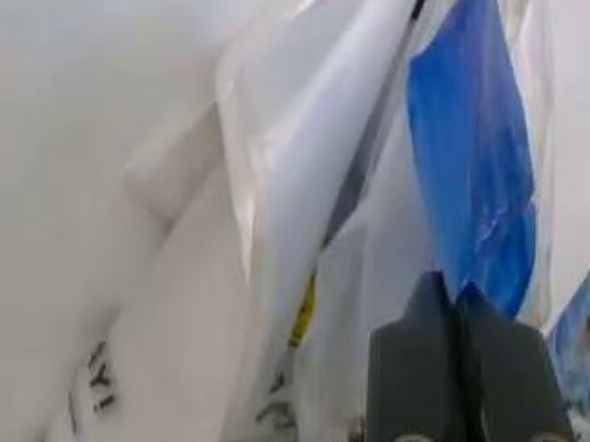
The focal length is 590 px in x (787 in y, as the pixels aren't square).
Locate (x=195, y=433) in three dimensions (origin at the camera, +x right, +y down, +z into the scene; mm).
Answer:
(-48, 80, 297)

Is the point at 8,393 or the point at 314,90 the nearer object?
the point at 314,90

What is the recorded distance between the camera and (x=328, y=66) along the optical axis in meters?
0.268

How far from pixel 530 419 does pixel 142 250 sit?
27.9 cm

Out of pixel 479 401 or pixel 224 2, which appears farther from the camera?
pixel 224 2

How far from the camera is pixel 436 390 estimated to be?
0.320 ft

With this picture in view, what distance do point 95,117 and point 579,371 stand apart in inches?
40.29

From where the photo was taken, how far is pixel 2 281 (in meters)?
0.309

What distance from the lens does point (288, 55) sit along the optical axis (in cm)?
28.4

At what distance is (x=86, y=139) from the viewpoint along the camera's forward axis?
0.297 m

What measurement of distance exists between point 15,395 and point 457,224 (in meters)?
0.293

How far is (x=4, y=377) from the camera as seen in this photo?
33.5cm

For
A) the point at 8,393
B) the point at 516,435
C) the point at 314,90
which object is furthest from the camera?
the point at 8,393

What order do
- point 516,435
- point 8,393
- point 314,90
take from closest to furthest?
point 516,435, point 314,90, point 8,393

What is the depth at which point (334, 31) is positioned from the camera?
27.8 centimetres

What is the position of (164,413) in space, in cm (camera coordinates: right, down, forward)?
(-6.5, 7.4, 30.9)

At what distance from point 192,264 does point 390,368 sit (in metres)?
0.225

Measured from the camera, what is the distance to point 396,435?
90mm

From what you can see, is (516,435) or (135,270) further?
(135,270)

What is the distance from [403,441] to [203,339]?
0.229 metres

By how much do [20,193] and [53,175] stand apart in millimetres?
15

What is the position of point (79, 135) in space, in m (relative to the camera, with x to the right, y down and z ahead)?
(-0.097, -0.028, 0.294)

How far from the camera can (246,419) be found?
288mm
